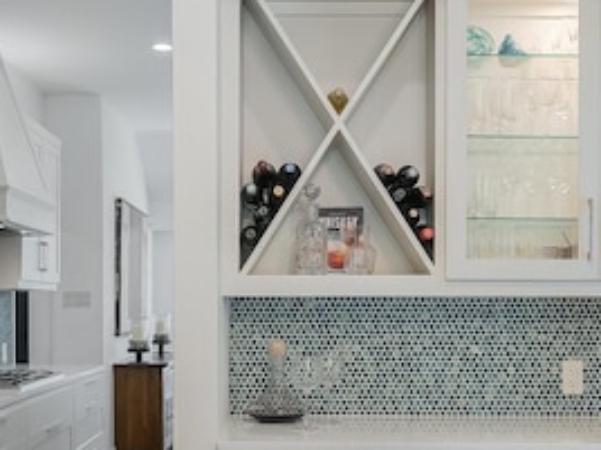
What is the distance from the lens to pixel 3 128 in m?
4.33

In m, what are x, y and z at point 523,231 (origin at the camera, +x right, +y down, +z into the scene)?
(0.70, 0.02, 2.74)

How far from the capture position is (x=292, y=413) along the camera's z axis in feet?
8.82

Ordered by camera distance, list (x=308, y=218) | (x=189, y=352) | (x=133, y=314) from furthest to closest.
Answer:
1. (x=133, y=314)
2. (x=308, y=218)
3. (x=189, y=352)

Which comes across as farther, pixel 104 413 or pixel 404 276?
pixel 104 413

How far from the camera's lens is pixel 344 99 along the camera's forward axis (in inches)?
112

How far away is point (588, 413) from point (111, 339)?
14.9 ft

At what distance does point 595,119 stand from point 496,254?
495mm

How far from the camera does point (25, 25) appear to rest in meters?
4.98

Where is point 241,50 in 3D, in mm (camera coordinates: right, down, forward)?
(-191, -555, 2868)

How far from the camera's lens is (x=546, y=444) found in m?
2.35

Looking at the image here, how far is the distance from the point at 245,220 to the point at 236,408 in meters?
0.64

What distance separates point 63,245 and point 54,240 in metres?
0.71

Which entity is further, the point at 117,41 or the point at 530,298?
the point at 117,41

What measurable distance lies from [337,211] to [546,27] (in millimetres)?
858

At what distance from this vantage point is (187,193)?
241 centimetres

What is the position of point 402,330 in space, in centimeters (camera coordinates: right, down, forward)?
(35, 36, 294)

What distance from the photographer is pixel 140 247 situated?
842 centimetres

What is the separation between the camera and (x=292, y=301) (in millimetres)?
2944

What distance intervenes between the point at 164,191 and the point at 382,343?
22.6 ft

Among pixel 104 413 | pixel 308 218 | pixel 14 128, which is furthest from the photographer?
pixel 104 413

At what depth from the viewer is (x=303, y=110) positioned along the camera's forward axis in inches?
116

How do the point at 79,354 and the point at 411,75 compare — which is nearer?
the point at 411,75
